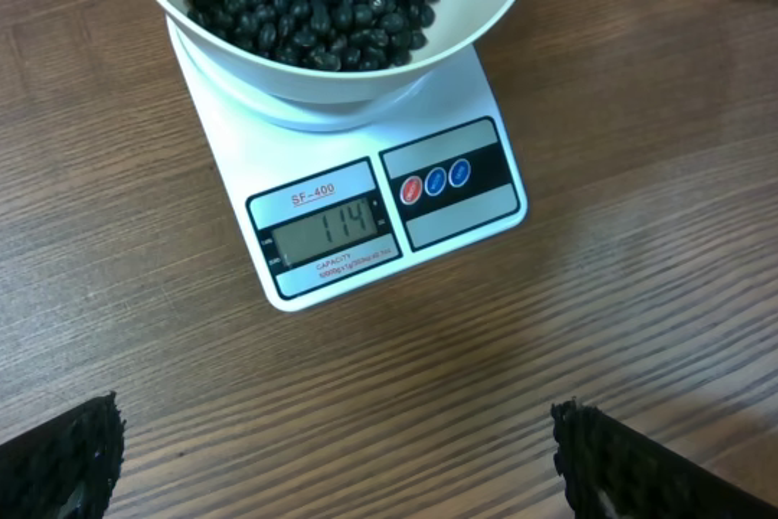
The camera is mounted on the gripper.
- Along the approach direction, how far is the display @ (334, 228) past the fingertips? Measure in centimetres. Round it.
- 15 centimetres.
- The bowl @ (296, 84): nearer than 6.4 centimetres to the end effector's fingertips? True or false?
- False.
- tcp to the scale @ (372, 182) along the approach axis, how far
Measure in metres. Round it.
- 0.17 metres.
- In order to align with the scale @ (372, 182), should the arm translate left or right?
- Right.
